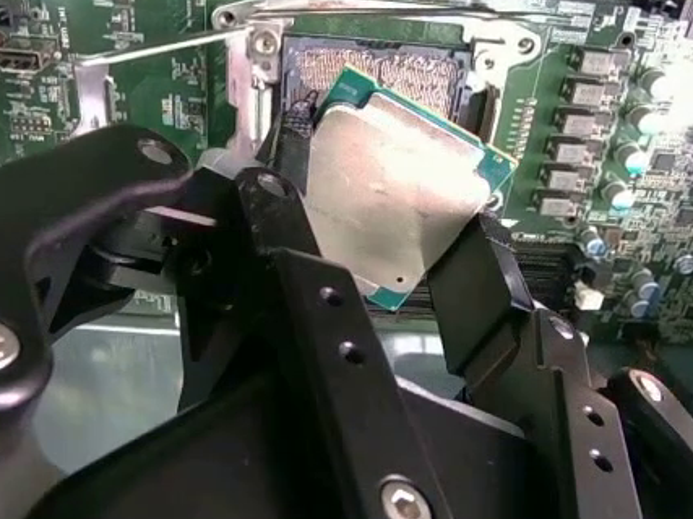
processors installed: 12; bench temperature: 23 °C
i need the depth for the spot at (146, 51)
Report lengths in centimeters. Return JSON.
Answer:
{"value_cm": 19.7}
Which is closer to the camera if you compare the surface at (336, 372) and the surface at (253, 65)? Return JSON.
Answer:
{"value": "surface at (336, 372)"}
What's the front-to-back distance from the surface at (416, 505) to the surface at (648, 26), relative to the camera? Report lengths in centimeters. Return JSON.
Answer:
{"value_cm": 13.3}
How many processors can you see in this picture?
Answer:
There is one processor.
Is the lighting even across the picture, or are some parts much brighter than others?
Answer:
It's uneven, with bright glare on the metal parts and deep shadow on the black gripper.
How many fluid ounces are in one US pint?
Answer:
16 fluid ounces
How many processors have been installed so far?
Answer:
12 processors
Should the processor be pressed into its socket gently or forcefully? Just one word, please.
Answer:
Gently
